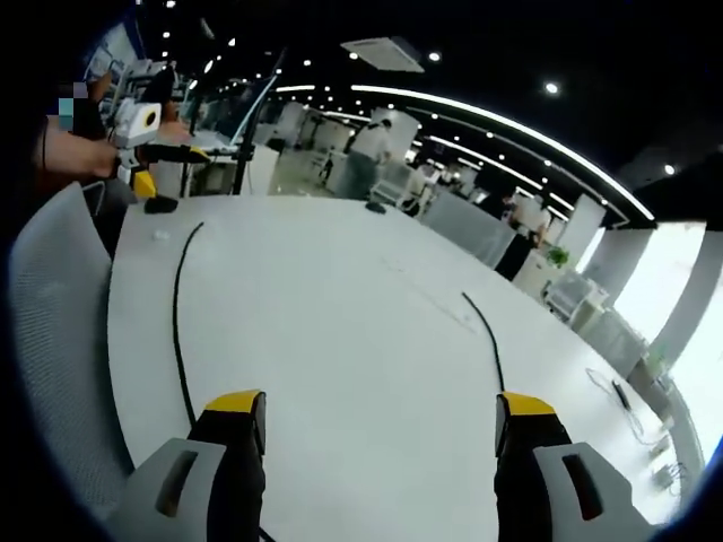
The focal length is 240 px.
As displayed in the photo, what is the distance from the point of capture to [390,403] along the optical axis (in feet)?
0.858

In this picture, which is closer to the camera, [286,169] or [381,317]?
[381,317]

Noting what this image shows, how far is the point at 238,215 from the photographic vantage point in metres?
0.532

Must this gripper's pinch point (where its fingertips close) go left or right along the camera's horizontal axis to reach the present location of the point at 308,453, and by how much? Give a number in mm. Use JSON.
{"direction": "left", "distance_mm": 62}

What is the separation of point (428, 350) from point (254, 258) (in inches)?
13.78

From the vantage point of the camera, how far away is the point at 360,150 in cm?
346.0

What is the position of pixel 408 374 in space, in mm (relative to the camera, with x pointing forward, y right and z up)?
(313, 53, -131)

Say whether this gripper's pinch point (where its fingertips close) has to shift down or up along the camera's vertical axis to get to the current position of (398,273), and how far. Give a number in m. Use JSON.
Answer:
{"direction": "up", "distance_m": 0.077}

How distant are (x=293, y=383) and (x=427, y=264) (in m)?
0.552

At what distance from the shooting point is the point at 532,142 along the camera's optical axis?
3821 millimetres

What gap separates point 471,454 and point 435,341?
0.210 meters

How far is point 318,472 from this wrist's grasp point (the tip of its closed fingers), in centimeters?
13.0

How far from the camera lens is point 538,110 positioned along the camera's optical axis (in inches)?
102.92

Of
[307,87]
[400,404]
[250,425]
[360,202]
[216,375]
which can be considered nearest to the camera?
[250,425]

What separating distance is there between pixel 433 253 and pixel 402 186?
2.508 metres

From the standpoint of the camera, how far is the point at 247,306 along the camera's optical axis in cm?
30.7

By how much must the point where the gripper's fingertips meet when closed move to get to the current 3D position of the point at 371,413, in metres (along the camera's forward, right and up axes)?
(0.115, -0.004, -0.089)

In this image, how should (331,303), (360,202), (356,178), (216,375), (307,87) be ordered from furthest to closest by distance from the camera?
(307,87)
(356,178)
(360,202)
(331,303)
(216,375)

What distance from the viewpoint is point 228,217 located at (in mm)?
505

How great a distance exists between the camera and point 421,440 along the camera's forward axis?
22.5 cm

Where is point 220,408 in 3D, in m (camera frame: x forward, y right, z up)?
(0.077, -0.064, -0.055)

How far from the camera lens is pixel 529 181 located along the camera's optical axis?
4943 mm

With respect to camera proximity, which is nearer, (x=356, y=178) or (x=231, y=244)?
(x=231, y=244)

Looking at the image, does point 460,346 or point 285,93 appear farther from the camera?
point 285,93

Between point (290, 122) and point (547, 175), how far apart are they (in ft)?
21.495

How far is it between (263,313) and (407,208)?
10.512 ft

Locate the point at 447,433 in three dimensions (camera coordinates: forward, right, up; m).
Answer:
(0.242, 0.096, -0.190)
